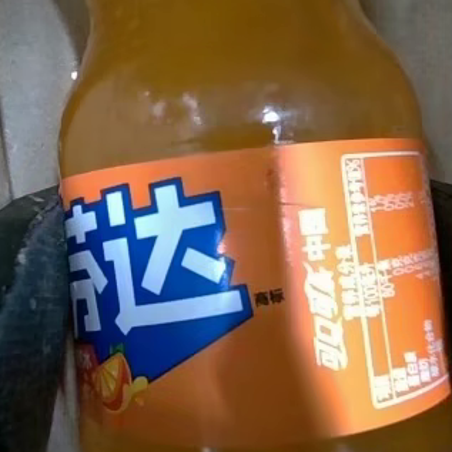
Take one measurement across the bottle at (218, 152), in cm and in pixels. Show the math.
True span ≈ 5.4 cm
Opposite edges: (61, 165), (423, 136)
Span in the image = √((423 - 61)² + (165 - 136)²) = 363 px
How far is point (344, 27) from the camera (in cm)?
8.2
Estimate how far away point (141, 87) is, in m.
0.078
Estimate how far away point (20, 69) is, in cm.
11.2
